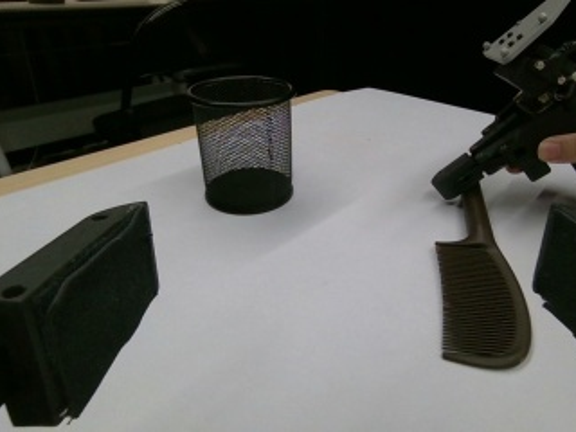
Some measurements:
Input: Two claims: the cup is to the left of the comb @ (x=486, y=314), or the cup is to the right of the comb, from the camera's view. Which direction appears in the true claim: right or left?
Output: Left.
Input: If the image is covered over from the top downward, is the comb hidden before the cup?
Output: No.
Input: Suppose an object were set at the exact midpoint of the cup and the comb. Would it show up left of the cup in the image?
Output: No.
Input: If rows were numbered upward starting from the bottom edge, which of the comb or the cup would be in a lower-numbered row?
Output: The comb.
